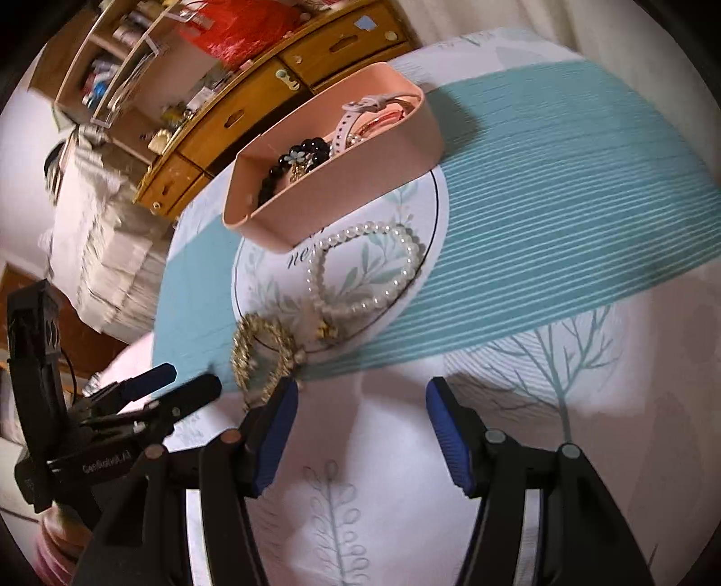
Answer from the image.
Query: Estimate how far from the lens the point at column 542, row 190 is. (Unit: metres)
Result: 0.123 metres
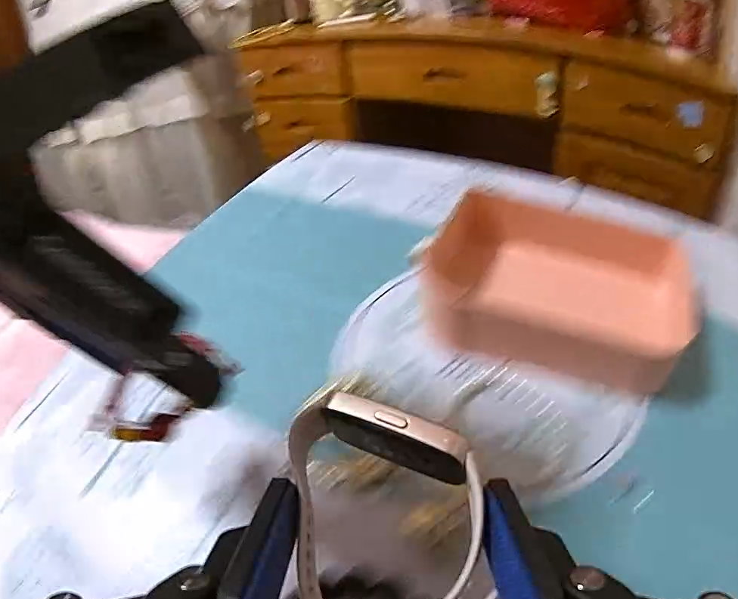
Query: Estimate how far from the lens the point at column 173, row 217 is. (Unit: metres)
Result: 1.534 metres
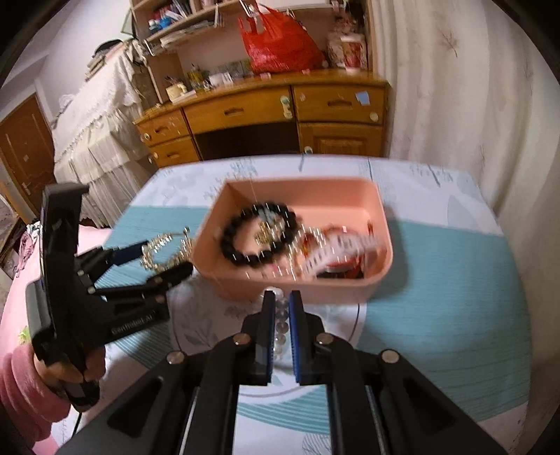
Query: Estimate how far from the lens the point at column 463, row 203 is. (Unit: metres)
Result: 0.227 metres
